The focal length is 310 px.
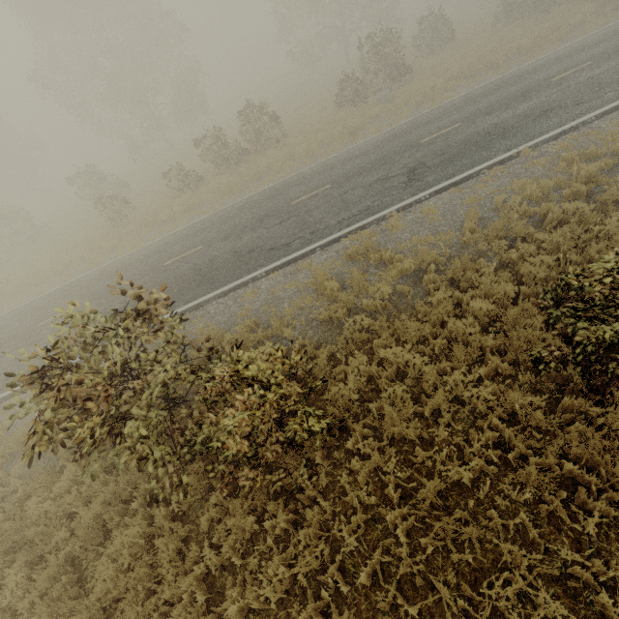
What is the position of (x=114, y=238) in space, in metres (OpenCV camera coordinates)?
(-11.42, -4.17, 18.14)

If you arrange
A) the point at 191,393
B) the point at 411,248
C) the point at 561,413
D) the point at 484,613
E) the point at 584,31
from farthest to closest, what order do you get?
the point at 584,31 → the point at 411,248 → the point at 191,393 → the point at 561,413 → the point at 484,613

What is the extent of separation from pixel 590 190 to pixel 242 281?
958cm

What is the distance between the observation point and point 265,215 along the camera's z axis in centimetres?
1281

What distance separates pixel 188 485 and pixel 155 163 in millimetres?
34382

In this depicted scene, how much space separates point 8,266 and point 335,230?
83.5ft

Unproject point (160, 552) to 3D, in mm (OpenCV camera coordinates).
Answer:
(-2414, 3930, 5000)

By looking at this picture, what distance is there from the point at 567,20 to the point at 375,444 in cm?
2656

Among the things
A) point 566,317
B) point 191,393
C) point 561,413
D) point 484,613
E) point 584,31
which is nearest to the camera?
point 484,613

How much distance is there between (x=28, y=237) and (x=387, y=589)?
32.4m

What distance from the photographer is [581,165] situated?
7867 millimetres

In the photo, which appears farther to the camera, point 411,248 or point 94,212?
point 94,212

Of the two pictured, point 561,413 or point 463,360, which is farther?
point 463,360

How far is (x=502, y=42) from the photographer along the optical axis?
20.1 metres

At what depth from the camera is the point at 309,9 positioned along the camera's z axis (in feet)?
98.0

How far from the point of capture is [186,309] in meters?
10.0

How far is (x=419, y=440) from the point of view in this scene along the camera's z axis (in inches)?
205

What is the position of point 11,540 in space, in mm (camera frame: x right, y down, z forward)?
(-5909, 4568, 6129)

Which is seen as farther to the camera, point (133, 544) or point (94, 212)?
point (94, 212)

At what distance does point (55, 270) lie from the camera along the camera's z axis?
1731 cm

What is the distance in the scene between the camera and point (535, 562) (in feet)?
11.9

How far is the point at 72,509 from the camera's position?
6.46 meters

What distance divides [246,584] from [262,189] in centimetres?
1511
